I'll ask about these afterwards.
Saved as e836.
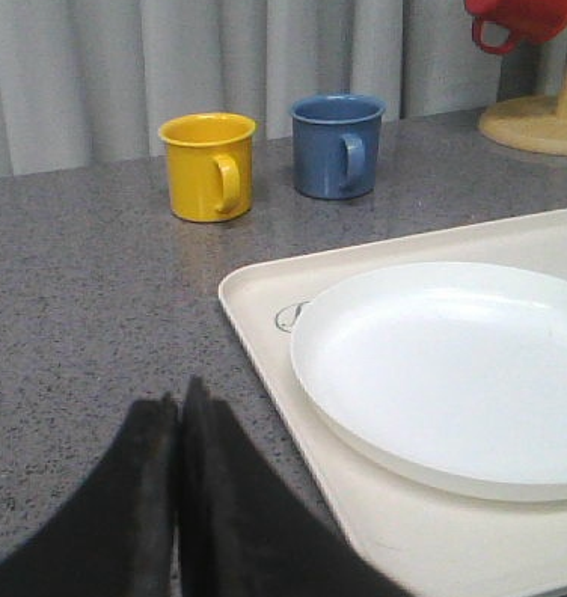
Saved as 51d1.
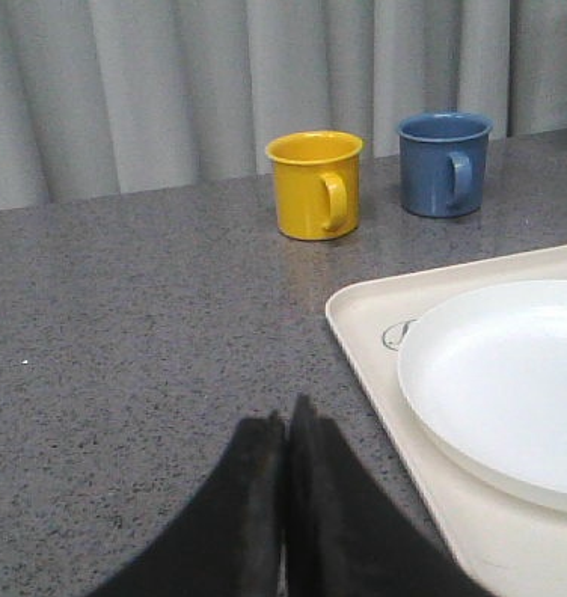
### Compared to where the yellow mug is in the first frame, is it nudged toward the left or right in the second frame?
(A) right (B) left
(A)

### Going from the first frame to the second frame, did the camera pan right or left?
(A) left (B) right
(A)

